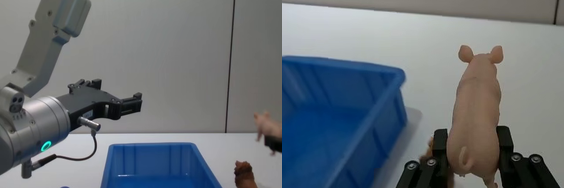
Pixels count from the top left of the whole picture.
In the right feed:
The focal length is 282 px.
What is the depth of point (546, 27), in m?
0.504
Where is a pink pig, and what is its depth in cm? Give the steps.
Pixel: (478, 97)
Opposite edges: (452, 119), (498, 121)
Apparent size = sqrt((498 - 452)^2 + (121 - 119)^2) = 46 px
Real size: about 2.7 cm
Distance from the camera = focal length * real size / apparent size = 282 * 2.7 / 46 = 16.6 cm
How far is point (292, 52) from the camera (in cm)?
49.3
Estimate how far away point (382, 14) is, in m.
0.591
